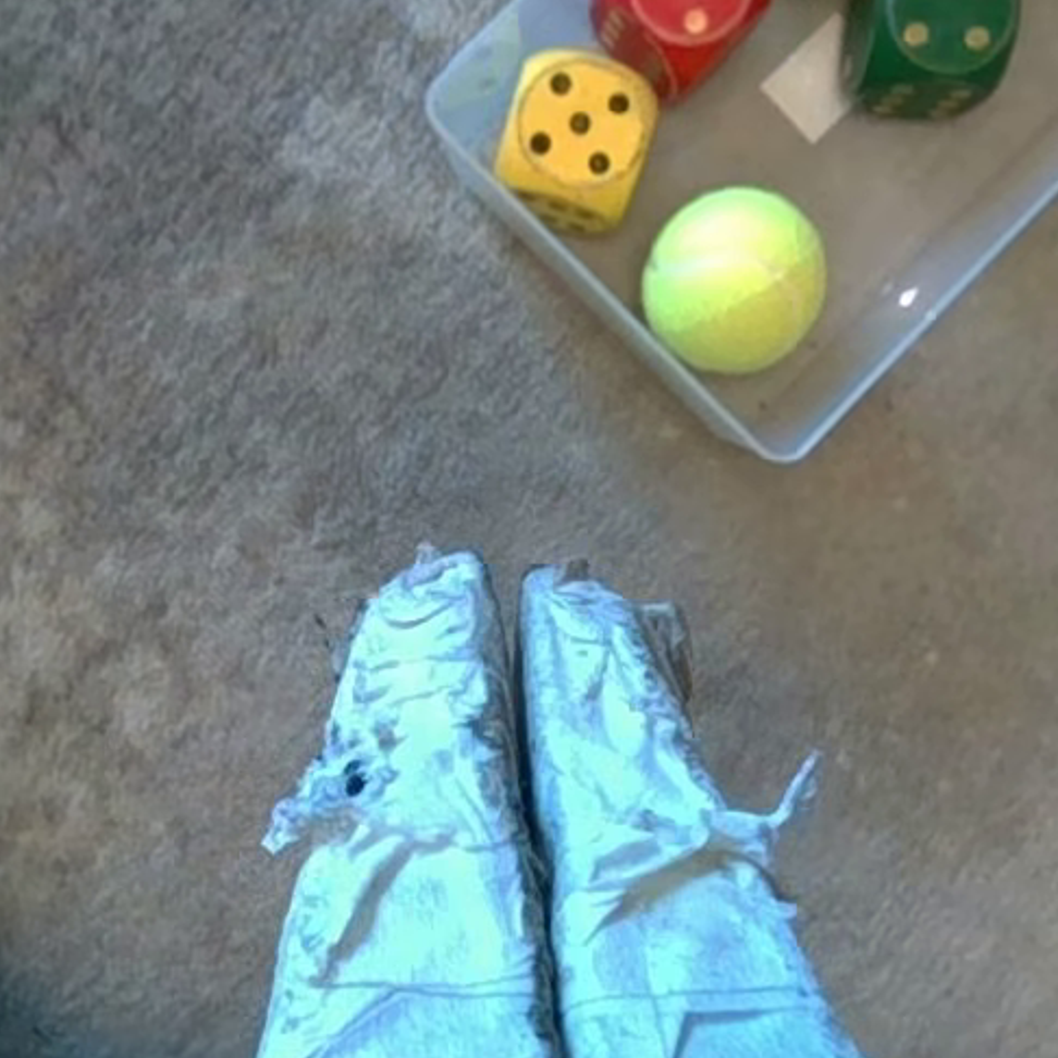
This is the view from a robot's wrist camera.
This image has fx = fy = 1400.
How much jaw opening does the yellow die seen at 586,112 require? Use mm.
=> 51 mm
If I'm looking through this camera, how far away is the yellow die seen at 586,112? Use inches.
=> 19.2 in
